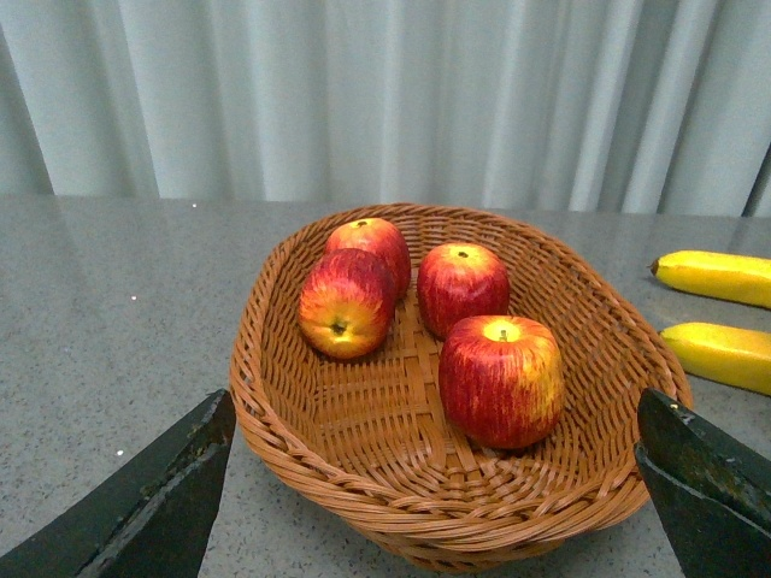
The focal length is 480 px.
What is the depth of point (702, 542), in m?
0.081
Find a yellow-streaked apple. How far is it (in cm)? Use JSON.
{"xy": [346, 310], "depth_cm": 30.8}
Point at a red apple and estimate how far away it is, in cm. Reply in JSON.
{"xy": [501, 385], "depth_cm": 23.6}
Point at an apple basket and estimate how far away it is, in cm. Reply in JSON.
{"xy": [354, 432], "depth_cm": 27.8}
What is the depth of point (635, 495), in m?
0.177
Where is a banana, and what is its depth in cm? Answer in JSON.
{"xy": [731, 355], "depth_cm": 33.2}
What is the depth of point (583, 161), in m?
0.636
